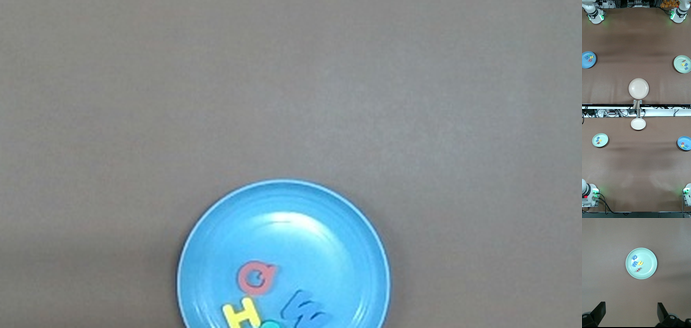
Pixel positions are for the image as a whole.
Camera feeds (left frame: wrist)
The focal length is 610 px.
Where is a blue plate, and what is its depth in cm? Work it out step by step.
Position in the image: (220, 234)
Opposite edges: (177, 284), (390, 284)
Size in pixels = 390 − 177 = 213 px
Physical size ≈ 19.8 cm
Distance from the camera = focal length × physical size / size in pixels = 610 × 19.8 / 213 = 56.7 cm
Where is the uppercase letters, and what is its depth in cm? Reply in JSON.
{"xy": [305, 312], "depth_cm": 58.4}
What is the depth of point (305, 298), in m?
0.583
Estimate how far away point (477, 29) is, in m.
0.558
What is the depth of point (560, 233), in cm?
57.6
